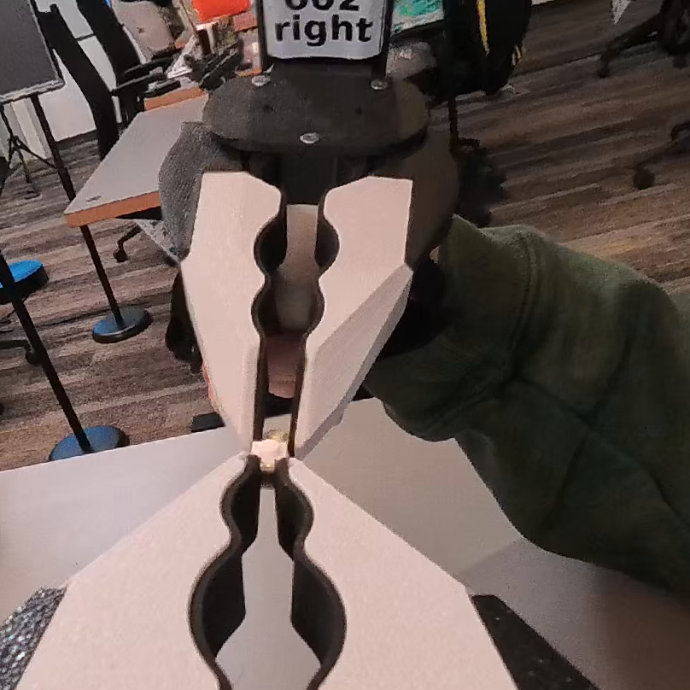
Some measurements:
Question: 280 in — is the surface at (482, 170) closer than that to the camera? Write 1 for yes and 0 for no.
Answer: 1

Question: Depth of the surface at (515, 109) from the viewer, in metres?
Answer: About 4.433 m

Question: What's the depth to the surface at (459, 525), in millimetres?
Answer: About 455 mm

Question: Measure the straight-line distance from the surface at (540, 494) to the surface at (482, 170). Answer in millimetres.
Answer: About 3212 mm

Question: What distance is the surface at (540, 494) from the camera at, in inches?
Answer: About 13.2 in

